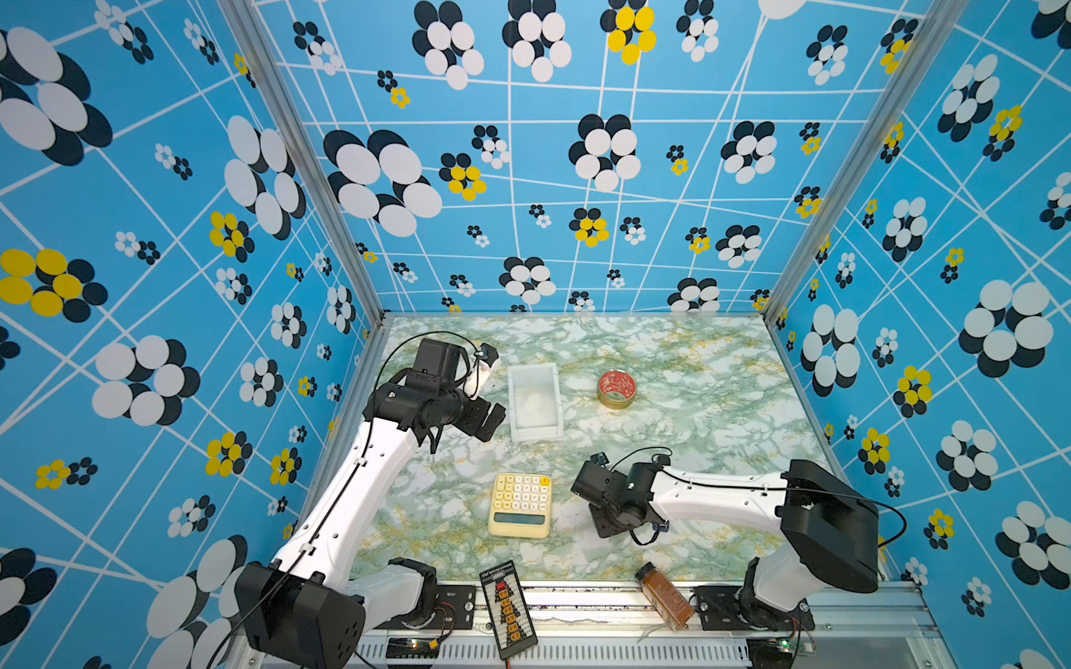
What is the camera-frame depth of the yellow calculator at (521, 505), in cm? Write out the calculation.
Opposite edges: (491, 503), (551, 507)
Actual size ~ 12.7 cm
Apparent size = sqrt((551 - 491)**2 + (507 - 503)**2) = 60 px
Focal length ~ 410 px
Depth = focal length * actual size / apparent size = 410 * 12.7 / 60 = 86.8 cm
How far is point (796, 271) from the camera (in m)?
1.100
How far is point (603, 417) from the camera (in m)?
1.008
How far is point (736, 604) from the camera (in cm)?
74.5
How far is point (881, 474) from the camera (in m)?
0.848
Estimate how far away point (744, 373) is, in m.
1.091
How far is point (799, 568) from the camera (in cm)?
51.7
